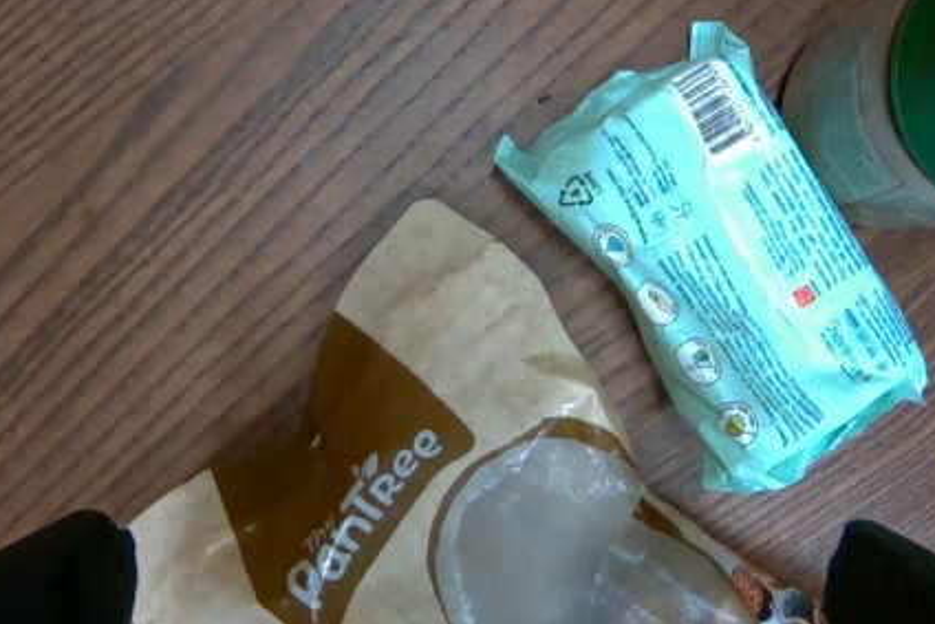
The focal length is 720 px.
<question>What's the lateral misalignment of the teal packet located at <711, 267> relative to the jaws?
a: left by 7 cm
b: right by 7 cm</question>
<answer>b</answer>
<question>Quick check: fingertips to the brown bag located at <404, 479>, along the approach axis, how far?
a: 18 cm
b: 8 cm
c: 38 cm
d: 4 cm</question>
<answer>b</answer>
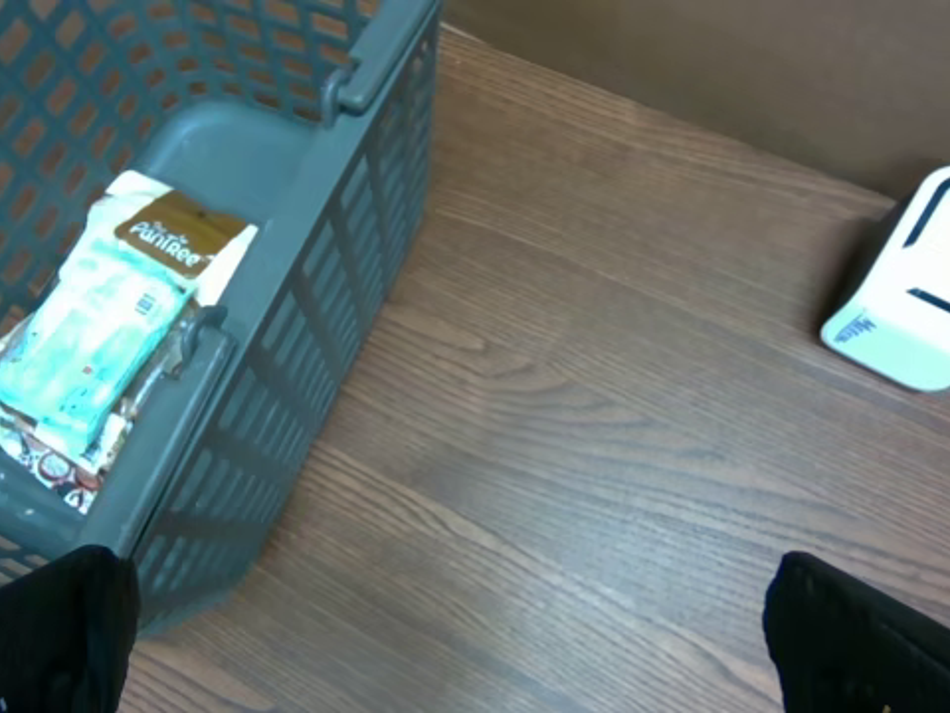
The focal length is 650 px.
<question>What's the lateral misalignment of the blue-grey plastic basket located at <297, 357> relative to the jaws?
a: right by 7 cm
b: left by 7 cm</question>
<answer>b</answer>
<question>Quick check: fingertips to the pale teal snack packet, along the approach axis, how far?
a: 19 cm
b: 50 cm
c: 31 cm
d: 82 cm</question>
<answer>c</answer>
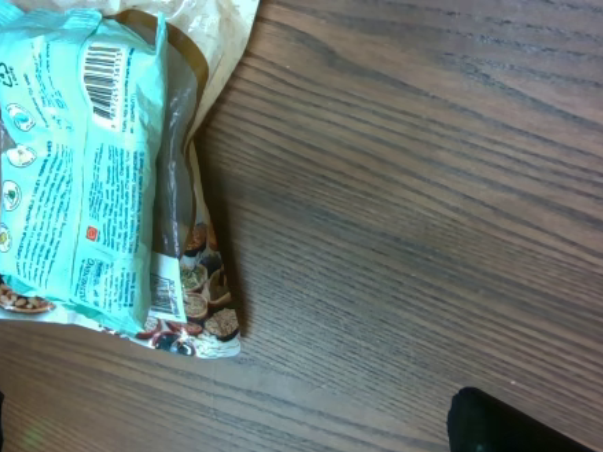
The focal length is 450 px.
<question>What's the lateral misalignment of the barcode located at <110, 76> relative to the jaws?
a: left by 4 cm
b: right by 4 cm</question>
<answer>a</answer>
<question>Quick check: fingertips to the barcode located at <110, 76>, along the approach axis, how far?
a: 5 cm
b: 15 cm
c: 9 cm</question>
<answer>c</answer>
